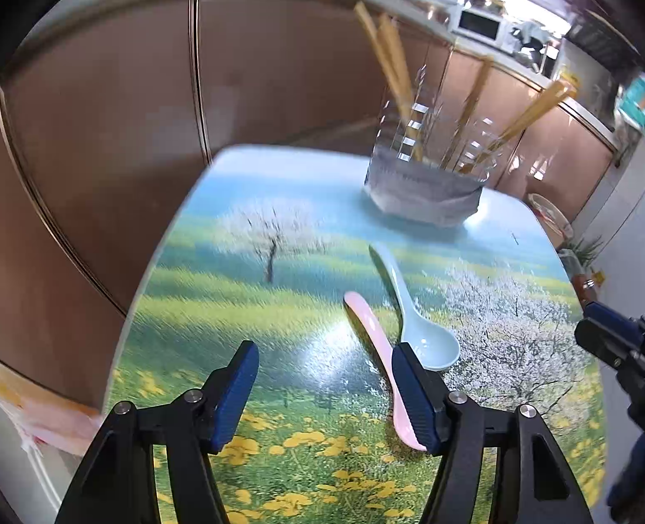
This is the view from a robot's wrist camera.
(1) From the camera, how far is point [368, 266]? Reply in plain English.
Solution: Point [368, 266] has a depth from the camera of 25.3 centimeters.
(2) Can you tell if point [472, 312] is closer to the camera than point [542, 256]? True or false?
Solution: true
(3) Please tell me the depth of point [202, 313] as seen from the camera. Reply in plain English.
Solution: Point [202, 313] sits 20.2 centimeters from the camera.
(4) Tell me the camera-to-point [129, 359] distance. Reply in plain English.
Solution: Along the camera's viewing axis, point [129, 359] is 16.3 centimeters out.
